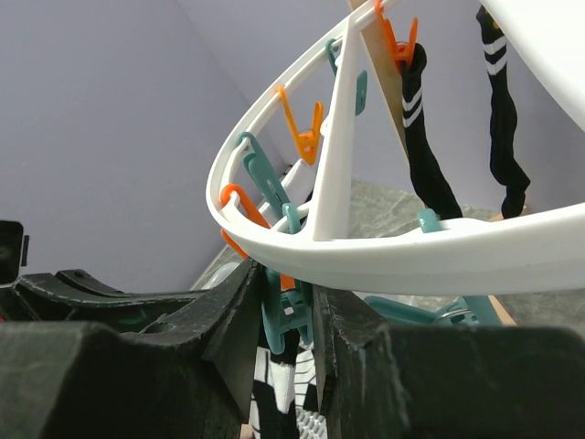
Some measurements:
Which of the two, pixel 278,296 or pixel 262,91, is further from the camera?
Farther: pixel 262,91
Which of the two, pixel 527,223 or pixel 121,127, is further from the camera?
Farther: pixel 121,127
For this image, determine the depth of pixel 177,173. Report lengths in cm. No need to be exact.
Maybe 81 cm.
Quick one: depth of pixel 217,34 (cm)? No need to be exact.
Close to 74 cm.
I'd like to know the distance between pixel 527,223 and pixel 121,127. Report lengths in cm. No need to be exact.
Close to 77 cm.
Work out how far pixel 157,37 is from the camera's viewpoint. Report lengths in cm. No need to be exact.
71 cm.
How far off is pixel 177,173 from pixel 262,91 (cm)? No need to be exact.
About 26 cm.
